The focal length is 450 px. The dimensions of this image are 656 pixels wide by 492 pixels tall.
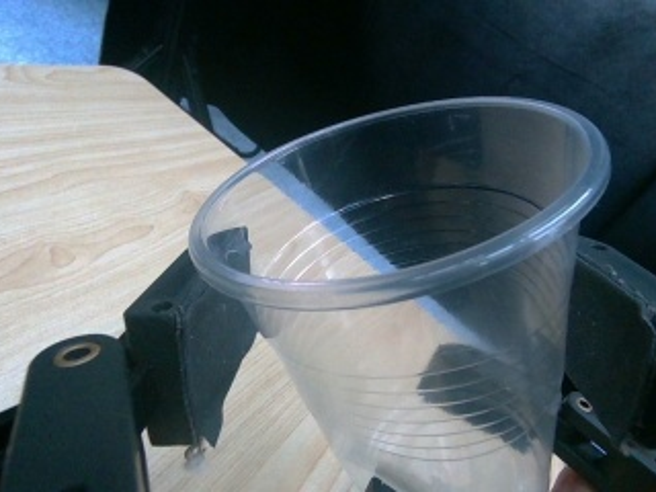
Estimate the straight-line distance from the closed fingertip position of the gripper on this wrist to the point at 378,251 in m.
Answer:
0.029

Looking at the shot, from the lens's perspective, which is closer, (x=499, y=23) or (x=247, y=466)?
(x=247, y=466)

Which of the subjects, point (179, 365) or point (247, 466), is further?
point (247, 466)

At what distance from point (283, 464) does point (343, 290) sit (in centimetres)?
18.1

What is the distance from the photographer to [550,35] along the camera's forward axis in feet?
2.778

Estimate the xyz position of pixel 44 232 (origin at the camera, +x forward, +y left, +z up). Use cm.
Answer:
(25.0, 15.5, 0.7)

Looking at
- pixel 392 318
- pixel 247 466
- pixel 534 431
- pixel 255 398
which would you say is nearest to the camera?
pixel 392 318

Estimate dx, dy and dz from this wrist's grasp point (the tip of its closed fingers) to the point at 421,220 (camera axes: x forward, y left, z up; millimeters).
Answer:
(20, -11, 14)

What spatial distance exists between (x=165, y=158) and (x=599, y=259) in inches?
12.82

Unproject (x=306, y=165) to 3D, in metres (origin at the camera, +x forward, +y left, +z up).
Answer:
(0.124, 0.006, 0.022)

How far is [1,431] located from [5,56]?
169.1 centimetres

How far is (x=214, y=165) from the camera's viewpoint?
37.2 cm

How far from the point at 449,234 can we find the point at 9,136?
0.978ft

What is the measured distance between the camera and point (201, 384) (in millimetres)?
80

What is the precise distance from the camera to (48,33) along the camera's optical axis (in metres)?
1.570

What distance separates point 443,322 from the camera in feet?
0.211

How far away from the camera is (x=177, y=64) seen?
1.260 m

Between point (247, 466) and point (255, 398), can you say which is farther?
point (255, 398)

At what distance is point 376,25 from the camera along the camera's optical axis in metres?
1.038

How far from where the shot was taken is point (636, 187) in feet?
2.675

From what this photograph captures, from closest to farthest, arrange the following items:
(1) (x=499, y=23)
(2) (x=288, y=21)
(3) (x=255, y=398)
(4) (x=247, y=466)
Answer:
(4) (x=247, y=466) → (3) (x=255, y=398) → (1) (x=499, y=23) → (2) (x=288, y=21)

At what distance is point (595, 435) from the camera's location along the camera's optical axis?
0.110 meters

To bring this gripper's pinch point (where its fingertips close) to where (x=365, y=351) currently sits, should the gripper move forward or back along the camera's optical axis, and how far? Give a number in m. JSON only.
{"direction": "back", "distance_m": 0.043}

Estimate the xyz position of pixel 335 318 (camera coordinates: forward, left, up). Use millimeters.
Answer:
(66, -1, -11)

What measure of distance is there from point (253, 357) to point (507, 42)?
90.4 cm

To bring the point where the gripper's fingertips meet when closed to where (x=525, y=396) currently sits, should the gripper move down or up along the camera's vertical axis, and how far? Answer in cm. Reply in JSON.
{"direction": "down", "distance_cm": 2.1}

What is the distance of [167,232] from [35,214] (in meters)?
0.070
